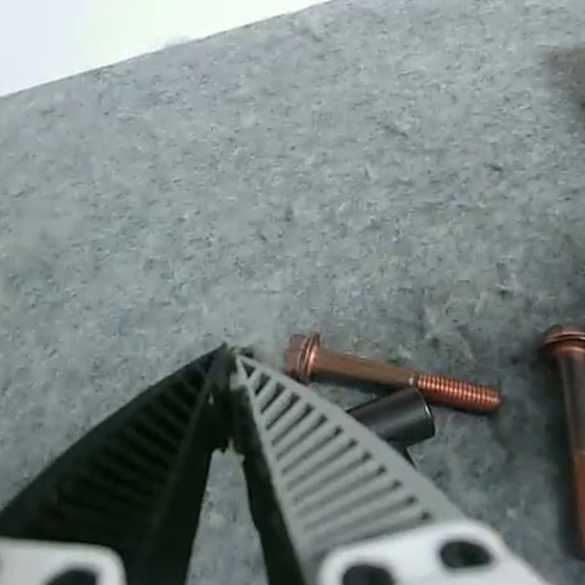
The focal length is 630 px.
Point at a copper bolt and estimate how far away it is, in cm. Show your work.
Position in the image: (309, 361)
Endpoints: (287, 354), (498, 391)
Span in pixels = √((498 - 287)² + (391 - 354)²) = 214 px
Actual span ≈ 7.2 cm
Distance = focal length · actual span / span in pixels = 630 · 7.2 / 214 = 21.2 cm
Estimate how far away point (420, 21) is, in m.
0.395
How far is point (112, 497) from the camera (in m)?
0.087
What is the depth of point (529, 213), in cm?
26.7
